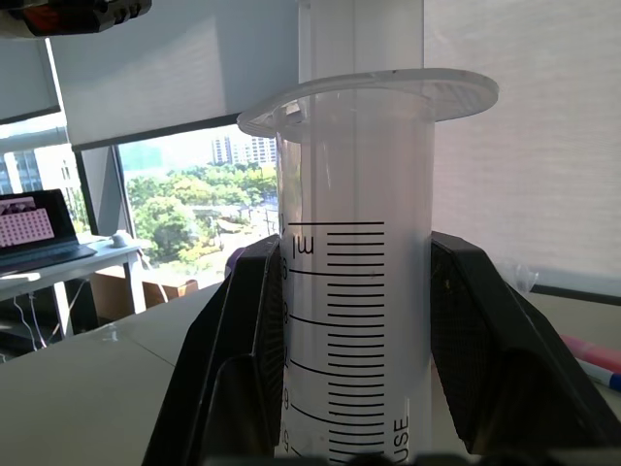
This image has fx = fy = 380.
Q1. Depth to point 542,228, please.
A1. 54.3 centimeters

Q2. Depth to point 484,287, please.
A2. 6.9 centimeters

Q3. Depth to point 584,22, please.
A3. 45.9 centimeters

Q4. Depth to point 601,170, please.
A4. 48.5 centimeters

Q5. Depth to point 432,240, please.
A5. 8.9 centimeters

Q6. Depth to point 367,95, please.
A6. 7.8 centimeters

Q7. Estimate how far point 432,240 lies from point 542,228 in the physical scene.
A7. 54.9 centimeters

